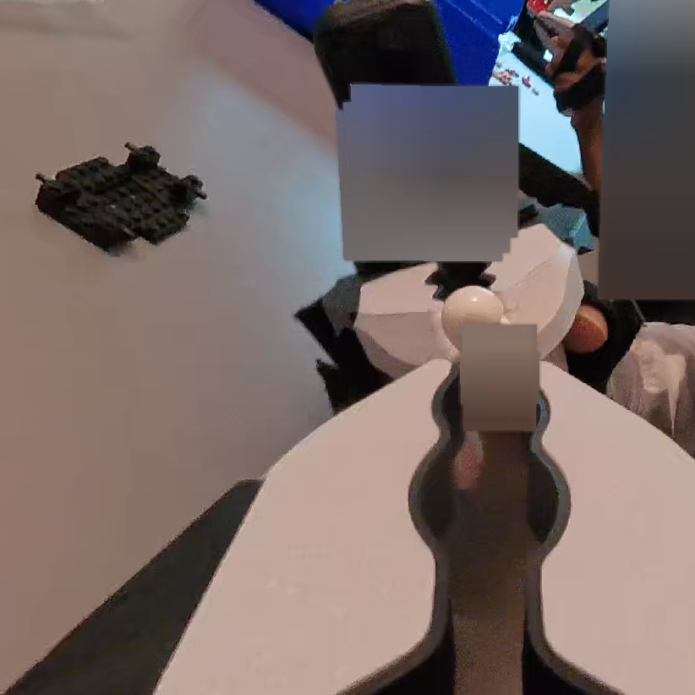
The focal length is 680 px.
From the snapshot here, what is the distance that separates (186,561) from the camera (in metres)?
0.084

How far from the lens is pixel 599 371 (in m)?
0.255

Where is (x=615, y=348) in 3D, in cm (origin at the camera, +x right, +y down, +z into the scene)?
(10.5, 0.1, 25.1)

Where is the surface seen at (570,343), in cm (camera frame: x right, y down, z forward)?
(8.3, -0.1, 24.0)

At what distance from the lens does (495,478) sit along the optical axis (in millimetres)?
339

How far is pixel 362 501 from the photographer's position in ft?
0.297

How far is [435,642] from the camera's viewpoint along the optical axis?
0.224ft

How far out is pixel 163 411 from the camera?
280mm

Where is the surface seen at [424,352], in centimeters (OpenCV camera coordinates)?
(2.0, 0.2, 16.2)

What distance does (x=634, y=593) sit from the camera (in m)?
0.070

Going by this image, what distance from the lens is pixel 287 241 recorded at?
0.420 meters

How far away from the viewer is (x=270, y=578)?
0.262 ft
